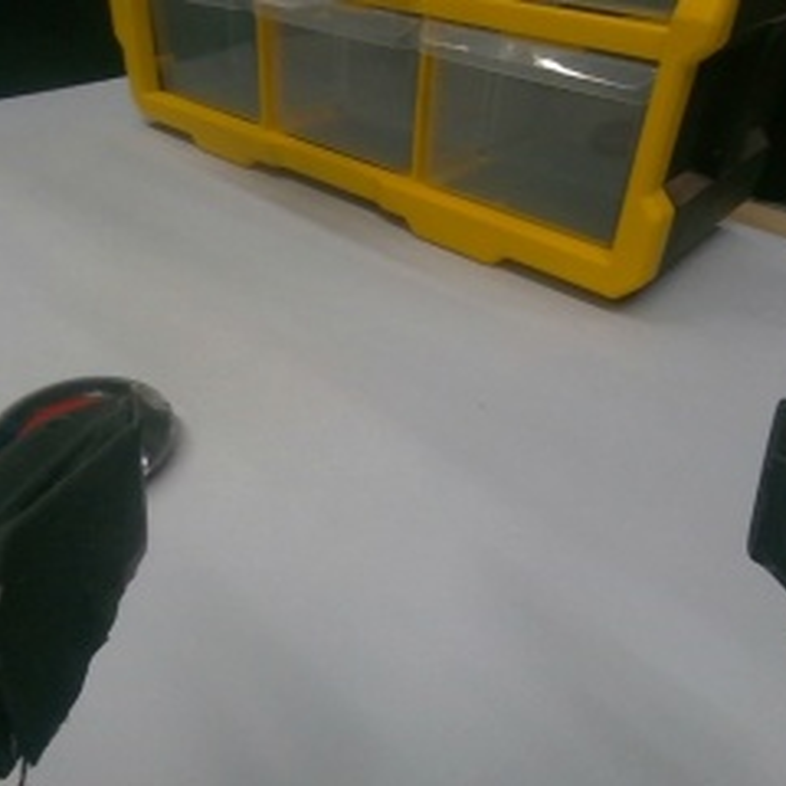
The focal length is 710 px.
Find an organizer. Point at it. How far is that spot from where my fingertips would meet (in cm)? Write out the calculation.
Where the fingertips would meet: at (431, 434), depth ≈ 11.2 cm
Organizer: at (538, 122), depth ≈ 32.4 cm
Ahead = object depth − fingertip depth = 32.4 − 11.2 = 21.2 cm
Right of the fingertips ≈ 6.6 cm
Down from the fingertips ≈ -12.9 cm
Total distance = √(ahead² + right² + down²) = √(21.2² + 6.6² + (-12.9)²) = 25.7 cm
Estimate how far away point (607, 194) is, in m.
0.317
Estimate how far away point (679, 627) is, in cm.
19.8
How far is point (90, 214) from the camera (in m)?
0.397
